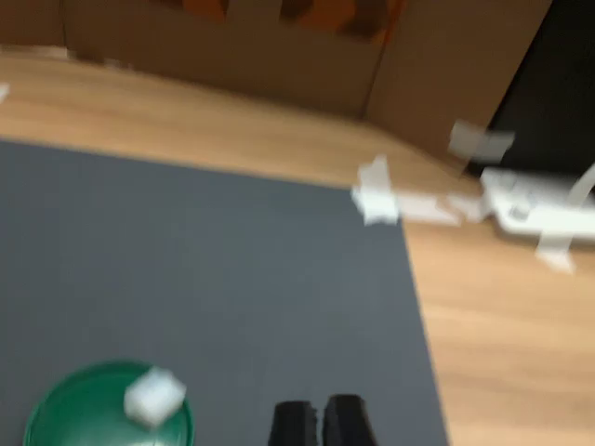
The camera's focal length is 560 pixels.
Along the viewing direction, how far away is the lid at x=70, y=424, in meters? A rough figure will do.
0.31m.
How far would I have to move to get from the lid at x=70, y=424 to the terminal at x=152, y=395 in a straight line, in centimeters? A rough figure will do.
5cm.
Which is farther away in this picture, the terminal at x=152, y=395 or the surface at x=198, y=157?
The surface at x=198, y=157.
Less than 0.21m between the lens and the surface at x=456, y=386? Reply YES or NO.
NO.
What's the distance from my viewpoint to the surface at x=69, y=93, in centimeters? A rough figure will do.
54cm.
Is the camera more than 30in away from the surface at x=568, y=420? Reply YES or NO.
NO.
